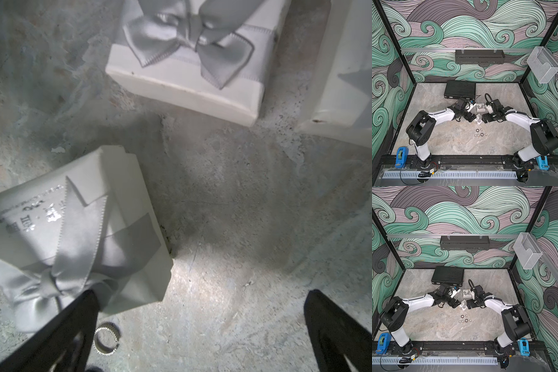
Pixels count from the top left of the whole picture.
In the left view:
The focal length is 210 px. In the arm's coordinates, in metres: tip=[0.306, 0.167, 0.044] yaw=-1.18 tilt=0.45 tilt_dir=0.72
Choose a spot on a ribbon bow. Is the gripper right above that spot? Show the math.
Ribbon bow: pixel (45, 286)
Spot straight below the gripper: (209, 261)
Offset right in the image ≈ -0.070 m
Offset up in the image ≈ 0.006 m, ignoring height (the point only appears below the landing spot because of the viewpoint)
Image right, in the arm's axes = (cos(yaw), sin(yaw)) = (cos(-1.18), sin(-1.18)) = (0.381, -0.925)
Image up, in the arm's axes = (-sin(yaw), cos(yaw)) = (0.925, 0.381)
Move = offset right * image right + offset up * image up = -0.070 * (0.381, -0.925) + 0.006 * (0.925, 0.381) = (-0.021, 0.067) m
Goal = tip + move = (0.306, 0.167) + (-0.021, 0.067) = (0.285, 0.234) m
Length of the move = sqrt((-0.021)^2 + 0.067^2) = 0.070 m
Lined up (within 0.02 m)? 0.070 >= 0.02, so no
